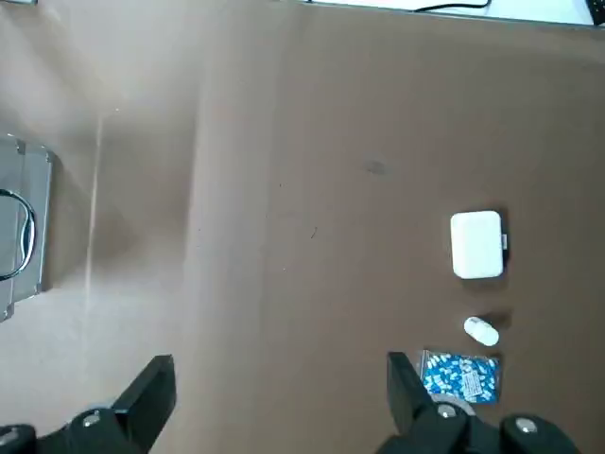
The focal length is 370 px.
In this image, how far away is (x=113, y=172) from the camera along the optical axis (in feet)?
2.008

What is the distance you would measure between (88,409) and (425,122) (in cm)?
76.1

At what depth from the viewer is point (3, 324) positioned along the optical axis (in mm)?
625

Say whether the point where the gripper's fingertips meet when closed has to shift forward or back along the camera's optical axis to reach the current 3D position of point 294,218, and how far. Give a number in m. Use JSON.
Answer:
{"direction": "forward", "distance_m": 0.461}

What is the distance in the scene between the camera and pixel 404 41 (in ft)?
1.980

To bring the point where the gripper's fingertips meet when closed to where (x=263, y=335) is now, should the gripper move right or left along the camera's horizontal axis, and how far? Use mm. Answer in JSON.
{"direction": "left", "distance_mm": 61}

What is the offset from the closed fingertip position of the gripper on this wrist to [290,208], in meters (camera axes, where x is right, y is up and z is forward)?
(-0.013, 0.088, 0.460)

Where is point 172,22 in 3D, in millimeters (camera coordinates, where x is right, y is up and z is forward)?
(-217, 341, 600)

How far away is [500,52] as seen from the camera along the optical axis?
605 mm

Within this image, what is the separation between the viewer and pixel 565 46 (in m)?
0.606

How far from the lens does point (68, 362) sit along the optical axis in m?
0.629

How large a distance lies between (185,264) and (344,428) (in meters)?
0.397

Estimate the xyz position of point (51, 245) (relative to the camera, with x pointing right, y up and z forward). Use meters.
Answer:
(-0.429, -0.029, 0.618)

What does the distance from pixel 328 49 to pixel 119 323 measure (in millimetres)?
583

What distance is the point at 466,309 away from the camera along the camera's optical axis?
62.6cm

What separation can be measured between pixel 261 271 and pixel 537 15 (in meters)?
0.627

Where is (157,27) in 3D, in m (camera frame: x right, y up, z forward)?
(-0.242, 0.332, 0.600)

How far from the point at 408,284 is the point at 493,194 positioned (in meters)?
0.209

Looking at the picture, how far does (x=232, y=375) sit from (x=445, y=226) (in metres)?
0.446

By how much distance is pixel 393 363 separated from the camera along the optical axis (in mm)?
137

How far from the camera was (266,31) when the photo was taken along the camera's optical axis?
60.1cm

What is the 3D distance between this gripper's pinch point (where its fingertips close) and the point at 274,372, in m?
0.514
